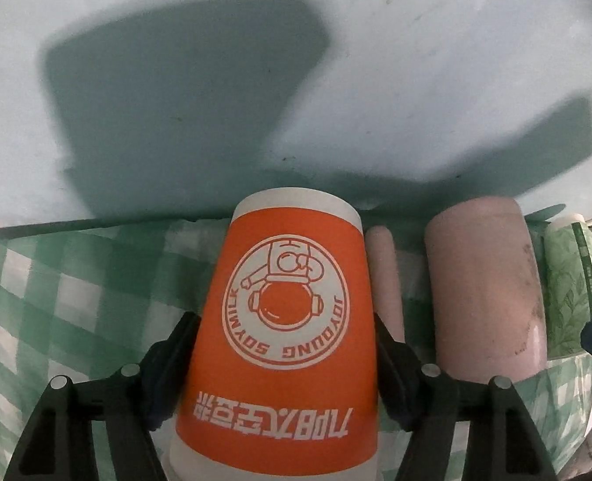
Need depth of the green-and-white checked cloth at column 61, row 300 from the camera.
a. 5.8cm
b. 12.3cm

b

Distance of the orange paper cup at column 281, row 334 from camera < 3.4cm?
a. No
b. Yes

a

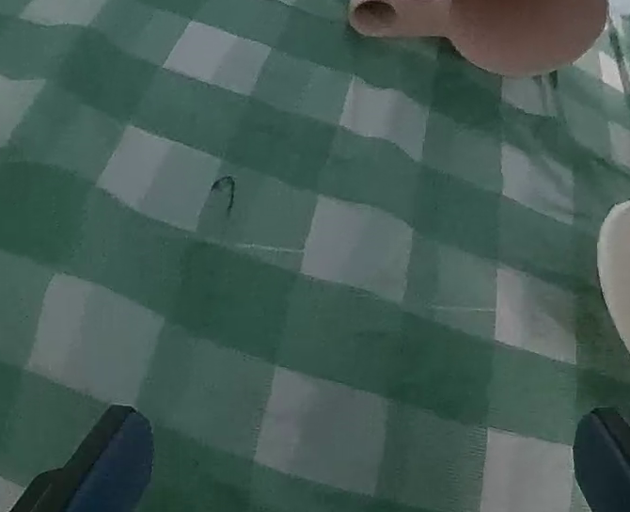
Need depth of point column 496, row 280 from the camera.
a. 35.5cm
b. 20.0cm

b

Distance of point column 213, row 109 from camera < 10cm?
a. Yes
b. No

b

